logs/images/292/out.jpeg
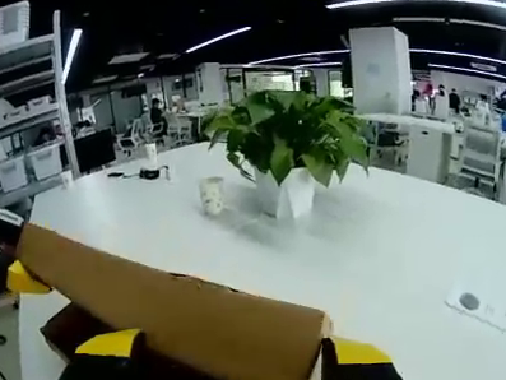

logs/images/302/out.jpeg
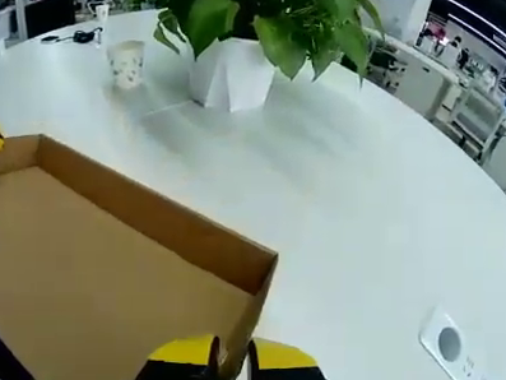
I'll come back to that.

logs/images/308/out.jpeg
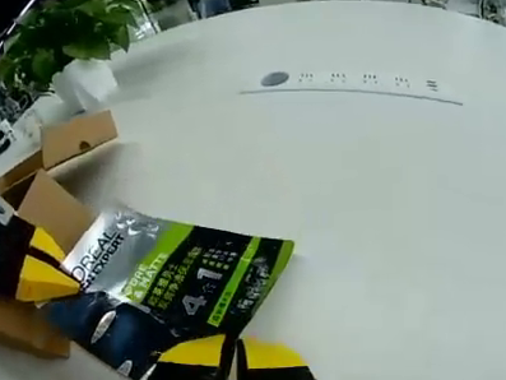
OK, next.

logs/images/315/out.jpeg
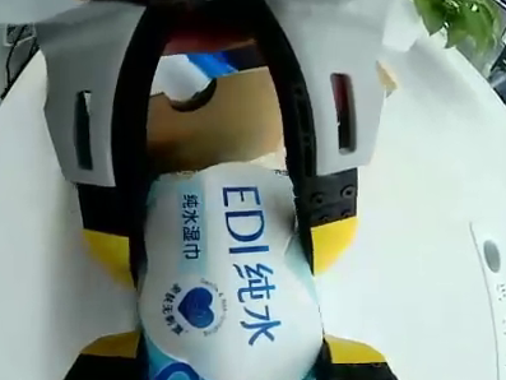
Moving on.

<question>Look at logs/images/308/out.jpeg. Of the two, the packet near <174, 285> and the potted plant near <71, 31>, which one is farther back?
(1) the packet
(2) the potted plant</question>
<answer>2</answer>
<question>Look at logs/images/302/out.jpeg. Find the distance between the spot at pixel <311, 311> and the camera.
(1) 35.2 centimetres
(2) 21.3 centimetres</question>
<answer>2</answer>
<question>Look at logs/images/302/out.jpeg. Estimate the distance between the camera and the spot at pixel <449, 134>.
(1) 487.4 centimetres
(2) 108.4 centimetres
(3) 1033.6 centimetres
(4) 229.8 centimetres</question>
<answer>4</answer>
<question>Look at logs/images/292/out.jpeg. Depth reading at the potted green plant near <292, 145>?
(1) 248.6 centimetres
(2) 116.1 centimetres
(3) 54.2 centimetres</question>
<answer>3</answer>
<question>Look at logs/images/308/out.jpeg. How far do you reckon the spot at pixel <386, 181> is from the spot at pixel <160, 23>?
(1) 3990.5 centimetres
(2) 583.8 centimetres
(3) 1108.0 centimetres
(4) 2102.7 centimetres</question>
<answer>2</answer>
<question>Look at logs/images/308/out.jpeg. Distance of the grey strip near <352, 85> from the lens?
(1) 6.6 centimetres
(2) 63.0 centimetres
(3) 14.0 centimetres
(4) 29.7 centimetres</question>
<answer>4</answer>
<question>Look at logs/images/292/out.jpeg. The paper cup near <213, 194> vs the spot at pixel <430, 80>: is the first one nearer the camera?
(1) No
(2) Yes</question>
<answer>2</answer>
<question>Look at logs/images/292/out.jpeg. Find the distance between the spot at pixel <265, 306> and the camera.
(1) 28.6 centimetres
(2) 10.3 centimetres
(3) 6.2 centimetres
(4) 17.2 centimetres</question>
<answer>2</answer>
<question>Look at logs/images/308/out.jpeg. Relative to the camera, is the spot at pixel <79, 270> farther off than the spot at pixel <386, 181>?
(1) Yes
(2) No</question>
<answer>2</answer>
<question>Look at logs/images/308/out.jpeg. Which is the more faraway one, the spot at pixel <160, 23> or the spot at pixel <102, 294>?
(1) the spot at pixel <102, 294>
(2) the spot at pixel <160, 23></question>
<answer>2</answer>
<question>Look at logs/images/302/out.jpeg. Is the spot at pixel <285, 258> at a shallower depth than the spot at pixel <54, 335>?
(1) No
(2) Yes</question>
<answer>1</answer>
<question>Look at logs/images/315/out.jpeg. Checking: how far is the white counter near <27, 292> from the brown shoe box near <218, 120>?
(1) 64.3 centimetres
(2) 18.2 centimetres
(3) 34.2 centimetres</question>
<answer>2</answer>
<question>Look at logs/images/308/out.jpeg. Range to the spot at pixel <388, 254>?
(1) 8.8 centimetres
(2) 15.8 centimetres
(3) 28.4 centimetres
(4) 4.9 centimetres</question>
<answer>2</answer>
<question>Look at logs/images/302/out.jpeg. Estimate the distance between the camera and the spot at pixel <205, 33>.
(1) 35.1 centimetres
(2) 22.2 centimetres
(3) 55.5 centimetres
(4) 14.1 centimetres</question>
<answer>2</answer>
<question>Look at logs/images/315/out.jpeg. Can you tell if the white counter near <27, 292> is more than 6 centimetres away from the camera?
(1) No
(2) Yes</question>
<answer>2</answer>
